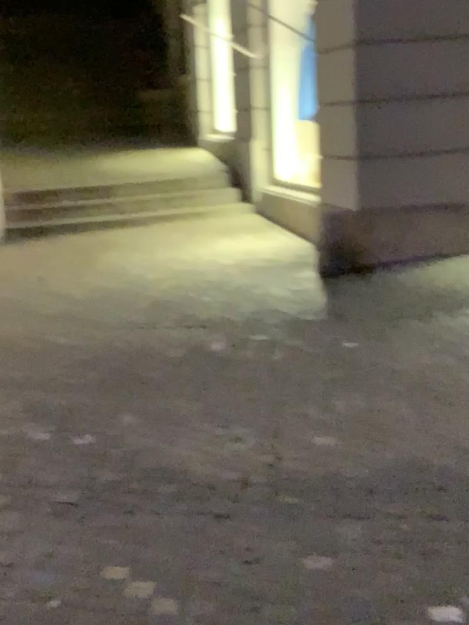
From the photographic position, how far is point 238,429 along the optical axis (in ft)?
13.3

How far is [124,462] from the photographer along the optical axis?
3.74 m

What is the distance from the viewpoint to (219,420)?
4168mm

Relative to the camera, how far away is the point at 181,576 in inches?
110

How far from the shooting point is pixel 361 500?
130 inches

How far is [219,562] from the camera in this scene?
288 centimetres
